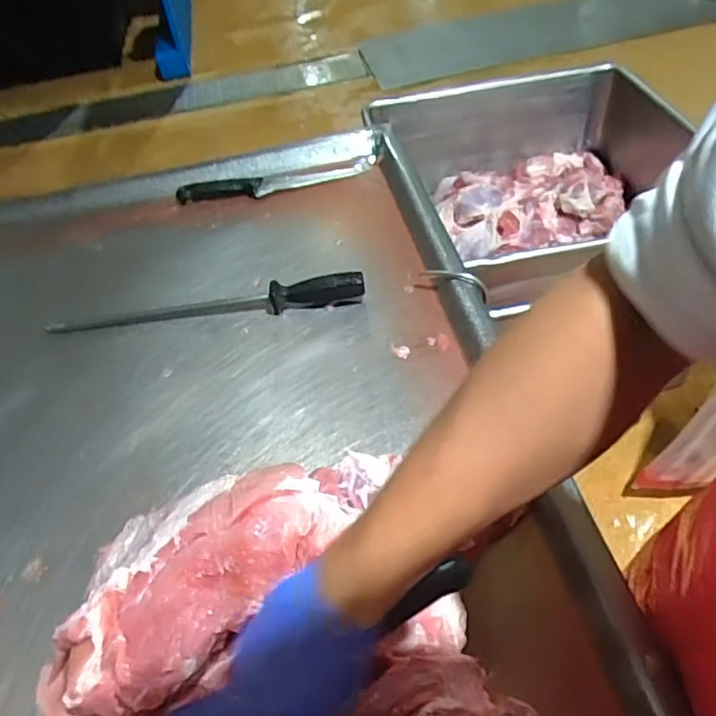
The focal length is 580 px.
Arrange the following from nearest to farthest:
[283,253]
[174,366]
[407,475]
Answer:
[407,475] → [174,366] → [283,253]

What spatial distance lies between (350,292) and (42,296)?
41.5 cm

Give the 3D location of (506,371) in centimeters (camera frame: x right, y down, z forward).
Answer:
(7.6, 0.7, 29.9)

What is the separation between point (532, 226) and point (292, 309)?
2.834ft

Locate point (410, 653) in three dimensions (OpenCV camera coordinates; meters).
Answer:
(0.039, 0.218, 0.431)

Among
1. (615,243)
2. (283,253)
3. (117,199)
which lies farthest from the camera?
(117,199)

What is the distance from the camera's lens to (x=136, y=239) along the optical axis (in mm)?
882

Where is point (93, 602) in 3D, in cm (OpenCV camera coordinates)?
(-17.8, 16.4, 39.2)

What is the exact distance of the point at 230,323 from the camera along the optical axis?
29.13 inches

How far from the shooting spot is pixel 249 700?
13.69 inches

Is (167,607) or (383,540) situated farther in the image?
(167,607)

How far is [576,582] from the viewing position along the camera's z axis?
0.564 m

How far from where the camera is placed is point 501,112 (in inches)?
54.84

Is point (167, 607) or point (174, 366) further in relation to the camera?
point (174, 366)

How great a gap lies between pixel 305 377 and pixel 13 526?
334 millimetres

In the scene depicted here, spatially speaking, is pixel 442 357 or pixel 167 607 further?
pixel 442 357

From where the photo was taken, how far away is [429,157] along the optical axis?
1.476 meters

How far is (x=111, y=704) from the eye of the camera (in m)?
0.379

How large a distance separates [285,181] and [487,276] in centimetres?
36.8

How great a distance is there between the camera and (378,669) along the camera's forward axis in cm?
41.8

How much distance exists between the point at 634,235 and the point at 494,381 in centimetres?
9.5

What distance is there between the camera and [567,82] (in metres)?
1.380

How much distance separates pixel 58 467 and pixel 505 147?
126.9 cm
